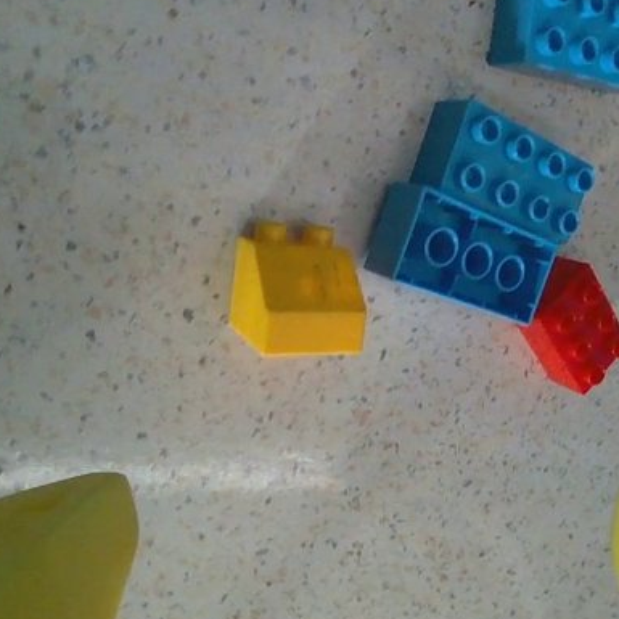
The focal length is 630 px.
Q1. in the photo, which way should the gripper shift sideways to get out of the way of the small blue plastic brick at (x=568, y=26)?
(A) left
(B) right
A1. A

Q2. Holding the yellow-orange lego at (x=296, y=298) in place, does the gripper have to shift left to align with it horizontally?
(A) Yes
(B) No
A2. A

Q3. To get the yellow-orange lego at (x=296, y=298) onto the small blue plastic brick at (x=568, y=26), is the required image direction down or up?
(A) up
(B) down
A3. A

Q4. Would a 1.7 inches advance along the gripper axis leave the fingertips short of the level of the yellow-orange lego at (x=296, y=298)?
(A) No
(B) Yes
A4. B

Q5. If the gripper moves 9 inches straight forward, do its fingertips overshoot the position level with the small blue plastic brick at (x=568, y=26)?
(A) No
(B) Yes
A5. B

